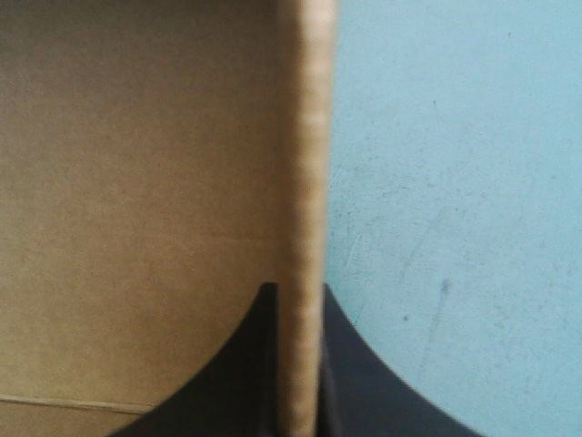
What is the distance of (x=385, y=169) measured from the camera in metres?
0.353

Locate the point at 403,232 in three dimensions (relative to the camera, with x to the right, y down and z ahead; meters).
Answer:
(0.086, 0.027, 0.342)

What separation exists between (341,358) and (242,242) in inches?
3.51

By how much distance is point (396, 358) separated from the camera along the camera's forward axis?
32.3 cm

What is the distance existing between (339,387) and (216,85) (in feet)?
0.362

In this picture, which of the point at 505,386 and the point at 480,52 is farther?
the point at 480,52

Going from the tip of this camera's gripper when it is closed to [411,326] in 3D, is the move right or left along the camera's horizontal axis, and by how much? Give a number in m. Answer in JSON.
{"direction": "right", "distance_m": 0.087}

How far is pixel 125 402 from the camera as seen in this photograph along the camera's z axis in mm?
188

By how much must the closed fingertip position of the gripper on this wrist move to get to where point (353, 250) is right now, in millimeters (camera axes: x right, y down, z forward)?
(47, 8, 218)

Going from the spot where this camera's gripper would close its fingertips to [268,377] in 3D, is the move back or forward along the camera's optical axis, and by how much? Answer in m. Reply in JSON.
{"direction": "back", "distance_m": 0.046}

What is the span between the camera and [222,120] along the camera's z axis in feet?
0.511

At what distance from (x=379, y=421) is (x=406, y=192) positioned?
0.298 metres

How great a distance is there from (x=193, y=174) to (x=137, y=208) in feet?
0.082

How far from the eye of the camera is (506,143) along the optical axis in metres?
0.355

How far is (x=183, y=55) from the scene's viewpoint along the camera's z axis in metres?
0.152

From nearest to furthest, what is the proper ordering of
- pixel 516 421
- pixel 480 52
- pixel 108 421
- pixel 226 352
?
pixel 226 352 < pixel 108 421 < pixel 516 421 < pixel 480 52

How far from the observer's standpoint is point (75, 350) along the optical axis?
0.182 meters

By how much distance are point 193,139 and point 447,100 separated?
26.8 cm

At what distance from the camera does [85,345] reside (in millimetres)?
181

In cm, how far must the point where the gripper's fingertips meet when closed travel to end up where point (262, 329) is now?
3.1

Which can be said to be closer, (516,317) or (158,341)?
(158,341)

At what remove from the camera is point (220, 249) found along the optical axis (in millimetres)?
168

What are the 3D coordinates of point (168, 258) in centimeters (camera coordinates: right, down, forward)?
(-4.6, 2.3, 17.0)

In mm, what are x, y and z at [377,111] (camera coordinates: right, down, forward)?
(71, -69, 364)

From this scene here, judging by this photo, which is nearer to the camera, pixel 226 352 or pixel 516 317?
pixel 226 352

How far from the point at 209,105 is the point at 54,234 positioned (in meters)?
0.078

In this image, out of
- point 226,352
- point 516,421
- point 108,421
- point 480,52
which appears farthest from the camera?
point 480,52
